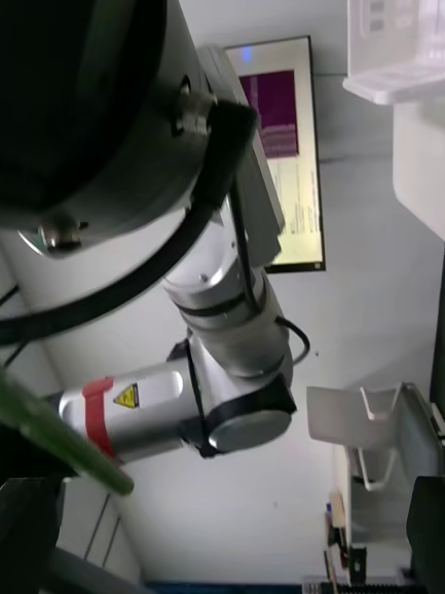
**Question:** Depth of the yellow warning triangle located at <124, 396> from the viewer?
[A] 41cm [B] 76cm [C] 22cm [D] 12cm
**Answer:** [A] 41cm

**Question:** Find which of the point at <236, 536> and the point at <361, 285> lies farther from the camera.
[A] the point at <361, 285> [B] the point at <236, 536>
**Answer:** [B] the point at <236, 536>

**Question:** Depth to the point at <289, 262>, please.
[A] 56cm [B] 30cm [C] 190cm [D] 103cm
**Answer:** [C] 190cm

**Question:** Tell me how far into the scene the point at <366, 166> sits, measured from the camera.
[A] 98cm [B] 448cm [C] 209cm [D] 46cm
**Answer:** [C] 209cm

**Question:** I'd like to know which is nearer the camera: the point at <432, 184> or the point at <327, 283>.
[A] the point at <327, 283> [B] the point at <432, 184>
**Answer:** [B] the point at <432, 184>

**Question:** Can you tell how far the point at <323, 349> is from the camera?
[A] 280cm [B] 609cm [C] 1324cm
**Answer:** [A] 280cm

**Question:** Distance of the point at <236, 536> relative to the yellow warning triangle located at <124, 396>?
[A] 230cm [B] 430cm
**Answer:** [B] 430cm

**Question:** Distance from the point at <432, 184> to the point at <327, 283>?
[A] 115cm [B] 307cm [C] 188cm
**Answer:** [C] 188cm

